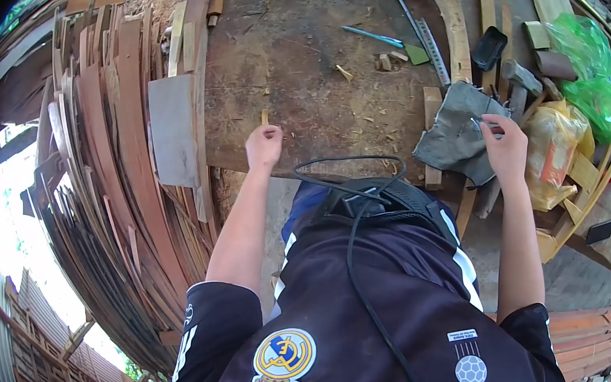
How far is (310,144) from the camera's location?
60.2 centimetres

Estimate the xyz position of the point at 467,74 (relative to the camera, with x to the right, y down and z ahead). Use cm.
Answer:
(31.8, -24.7, 37.0)

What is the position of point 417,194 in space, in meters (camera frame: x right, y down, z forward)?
(0.189, 0.002, 0.382)

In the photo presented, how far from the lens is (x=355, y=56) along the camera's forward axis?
471mm

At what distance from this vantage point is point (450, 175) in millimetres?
513

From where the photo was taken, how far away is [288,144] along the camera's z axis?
24.33 inches

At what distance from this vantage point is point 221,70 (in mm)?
583

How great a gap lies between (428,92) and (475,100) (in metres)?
0.107

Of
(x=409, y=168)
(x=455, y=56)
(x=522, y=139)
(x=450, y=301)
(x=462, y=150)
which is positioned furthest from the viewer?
(x=409, y=168)

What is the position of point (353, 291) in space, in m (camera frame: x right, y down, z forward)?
(0.050, 0.105, 0.236)

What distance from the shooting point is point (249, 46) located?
53.1cm

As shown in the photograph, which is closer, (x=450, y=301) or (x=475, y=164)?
(x=450, y=301)

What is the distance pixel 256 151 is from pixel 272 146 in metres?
0.038

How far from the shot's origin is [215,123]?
658 mm

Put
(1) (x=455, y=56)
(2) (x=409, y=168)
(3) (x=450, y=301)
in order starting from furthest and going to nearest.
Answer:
1. (2) (x=409, y=168)
2. (1) (x=455, y=56)
3. (3) (x=450, y=301)

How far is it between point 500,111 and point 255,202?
0.538 metres

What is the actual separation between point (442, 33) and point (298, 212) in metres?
0.538

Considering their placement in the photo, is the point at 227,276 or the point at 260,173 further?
the point at 260,173

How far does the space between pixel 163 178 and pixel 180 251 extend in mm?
1608

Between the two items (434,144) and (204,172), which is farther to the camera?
(204,172)

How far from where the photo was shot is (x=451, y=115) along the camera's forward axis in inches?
16.66

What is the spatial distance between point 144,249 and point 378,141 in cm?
223.7

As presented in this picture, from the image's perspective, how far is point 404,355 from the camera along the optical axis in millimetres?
159
